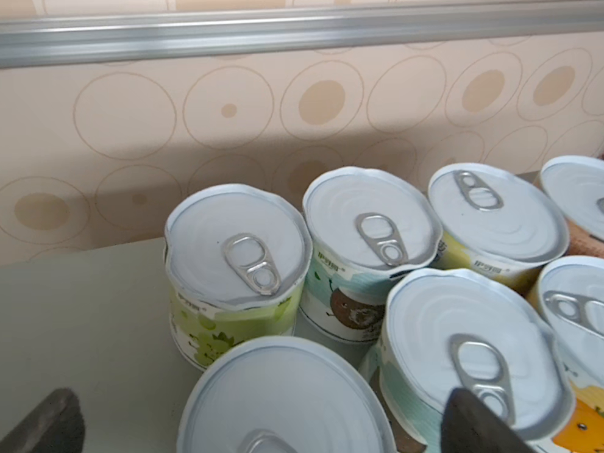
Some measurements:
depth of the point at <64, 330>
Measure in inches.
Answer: 9 inches.
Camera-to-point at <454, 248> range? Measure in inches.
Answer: 9 inches.
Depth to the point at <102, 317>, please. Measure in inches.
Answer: 9 inches.
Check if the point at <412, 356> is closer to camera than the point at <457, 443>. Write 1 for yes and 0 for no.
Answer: 0
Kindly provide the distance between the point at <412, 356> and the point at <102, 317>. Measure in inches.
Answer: 7 inches.
